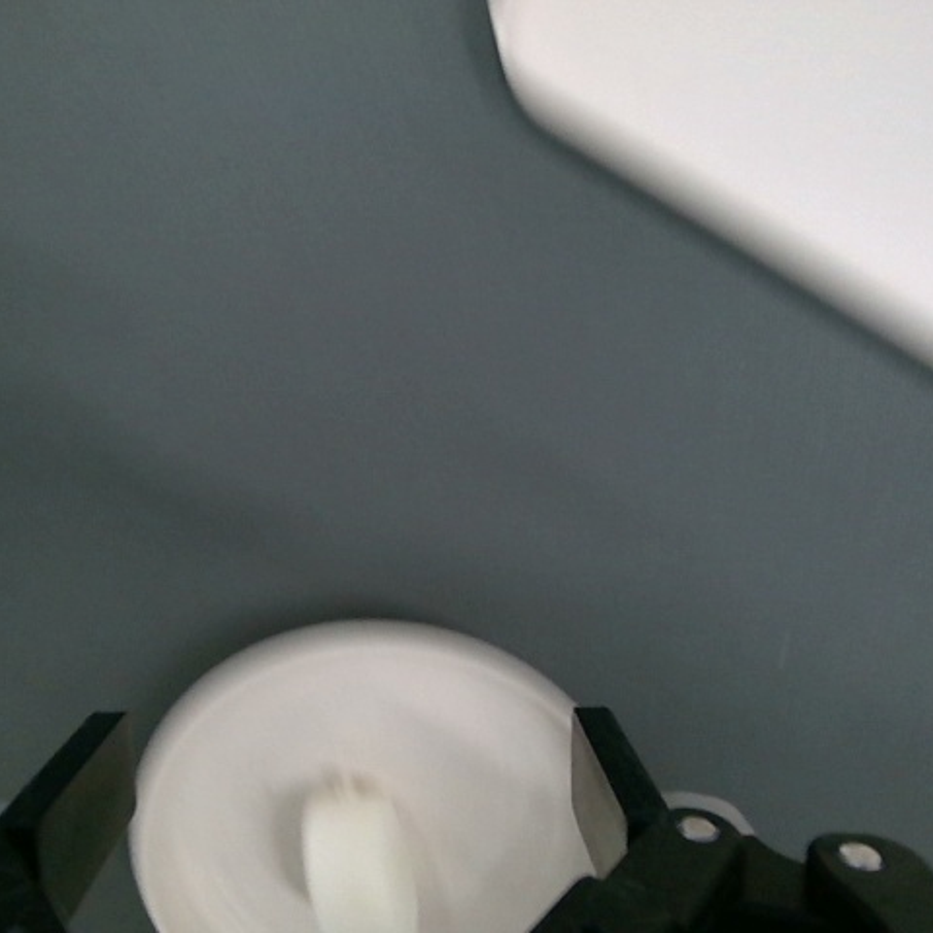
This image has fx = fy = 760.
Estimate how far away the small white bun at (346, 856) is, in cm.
32.7
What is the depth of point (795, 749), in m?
0.314
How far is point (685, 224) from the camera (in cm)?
26.9
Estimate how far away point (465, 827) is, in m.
0.323
